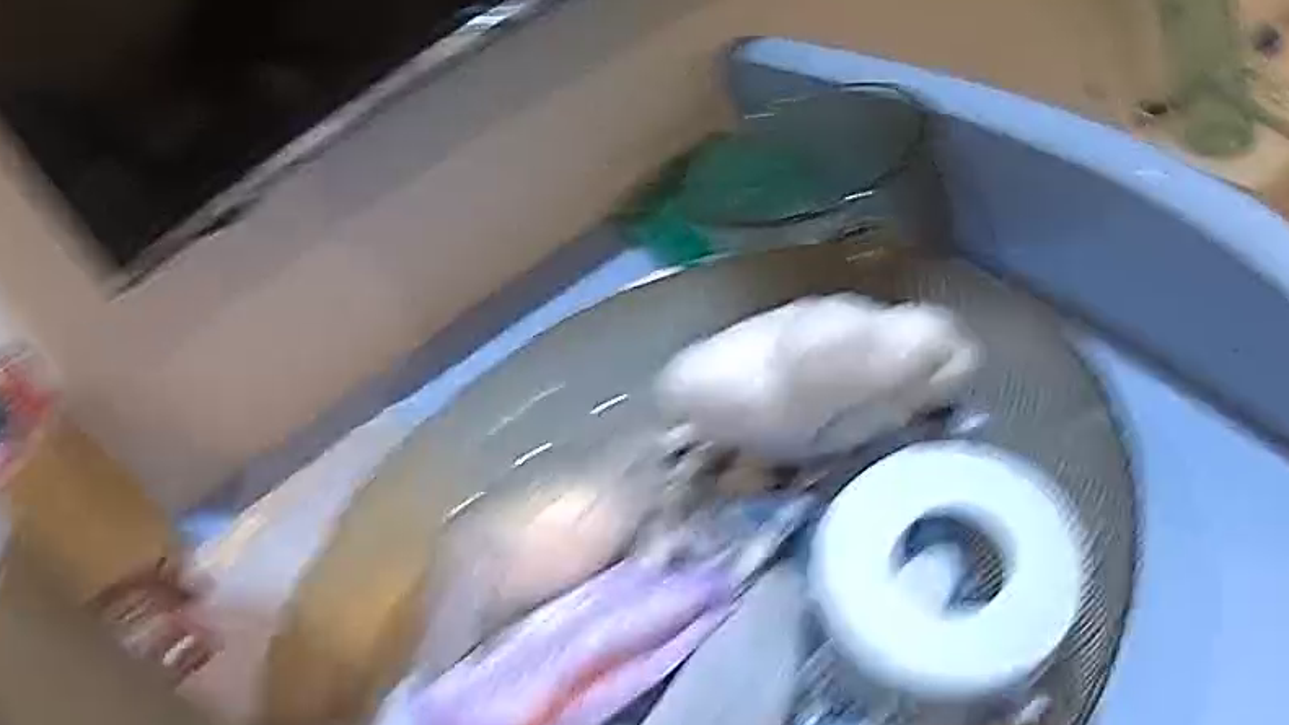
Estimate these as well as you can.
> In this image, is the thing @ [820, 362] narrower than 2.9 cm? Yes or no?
No
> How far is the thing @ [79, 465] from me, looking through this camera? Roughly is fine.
The thing @ [79, 465] is at a depth of 51 cm.
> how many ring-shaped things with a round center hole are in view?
There is one.
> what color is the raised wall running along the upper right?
It's blue.
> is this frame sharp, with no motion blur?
No, the frame is clearly blurred.
